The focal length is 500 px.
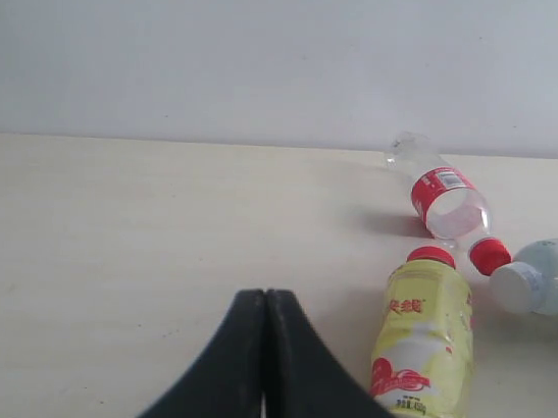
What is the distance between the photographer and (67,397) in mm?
325

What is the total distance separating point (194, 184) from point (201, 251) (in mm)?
131

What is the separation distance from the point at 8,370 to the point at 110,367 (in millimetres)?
65

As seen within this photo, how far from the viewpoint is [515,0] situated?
643 mm

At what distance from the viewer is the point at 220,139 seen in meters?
0.689

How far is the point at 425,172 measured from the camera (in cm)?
53.4

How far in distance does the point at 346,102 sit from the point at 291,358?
63.2 centimetres

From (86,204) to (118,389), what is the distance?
0.241 metres

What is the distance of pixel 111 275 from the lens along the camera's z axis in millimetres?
428

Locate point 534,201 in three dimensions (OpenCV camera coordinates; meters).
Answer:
(0.318, -0.010, 0.642)

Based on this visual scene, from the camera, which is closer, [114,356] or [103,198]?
[114,356]

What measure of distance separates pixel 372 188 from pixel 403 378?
13.77 inches

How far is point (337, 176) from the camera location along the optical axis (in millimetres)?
638

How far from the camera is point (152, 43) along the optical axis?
604 millimetres

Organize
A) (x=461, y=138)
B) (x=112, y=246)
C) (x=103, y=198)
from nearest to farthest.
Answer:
(x=112, y=246)
(x=103, y=198)
(x=461, y=138)

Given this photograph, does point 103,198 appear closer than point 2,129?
Yes

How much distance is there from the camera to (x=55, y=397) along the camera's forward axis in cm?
32.3

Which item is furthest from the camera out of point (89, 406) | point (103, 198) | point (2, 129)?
point (2, 129)

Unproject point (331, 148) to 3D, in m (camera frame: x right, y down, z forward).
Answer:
(0.075, -0.088, 0.723)

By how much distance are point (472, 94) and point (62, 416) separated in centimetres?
63.5

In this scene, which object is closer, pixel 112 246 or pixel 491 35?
pixel 112 246

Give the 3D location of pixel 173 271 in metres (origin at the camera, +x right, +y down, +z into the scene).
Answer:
(-0.093, 0.055, 0.441)

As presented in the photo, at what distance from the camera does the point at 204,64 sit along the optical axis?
628mm
